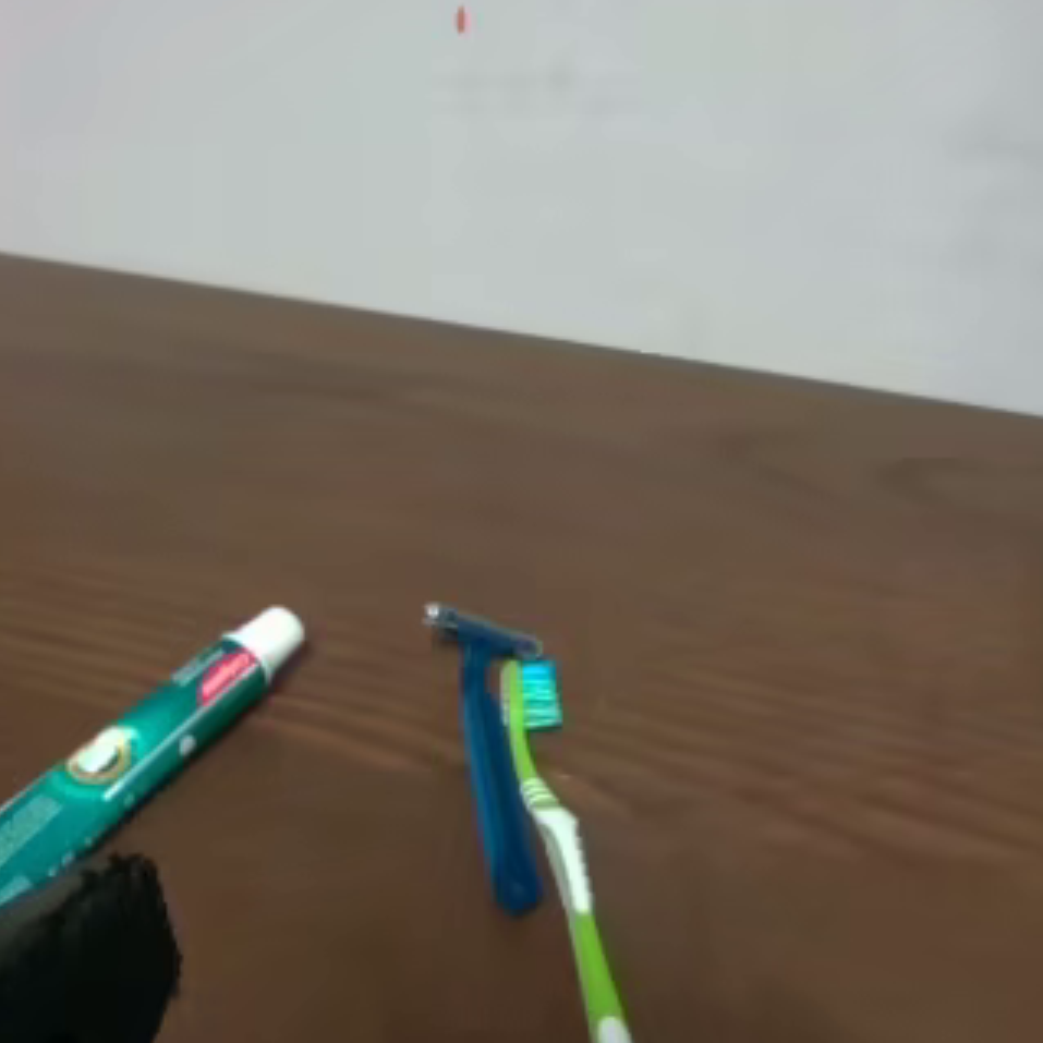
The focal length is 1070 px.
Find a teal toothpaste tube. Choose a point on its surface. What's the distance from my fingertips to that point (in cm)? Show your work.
Where the fingertips would meet: at (637, 901), depth ~ 9.5 cm
Teal toothpaste tube: at (40, 832), depth ~ 27.8 cm
Forward = object depth - fingertip depth = 27.8 - 9.5 = 18.3 cm
Right of the fingertips ~ -16.0 cm
Down from the fingertips ~ 4.7 cm
Distance = sqrt(forward**2 + right**2 + down**2) = sqrt(18.3**2 + (-16.0)**2 + 4.7**2) = 24.8 cm
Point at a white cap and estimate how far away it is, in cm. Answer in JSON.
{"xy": [273, 635], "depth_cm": 34.5}
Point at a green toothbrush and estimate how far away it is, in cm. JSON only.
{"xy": [528, 675], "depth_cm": 35.8}
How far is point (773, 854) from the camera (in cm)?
31.7
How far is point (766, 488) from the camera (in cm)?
50.4
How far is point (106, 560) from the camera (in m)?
0.405
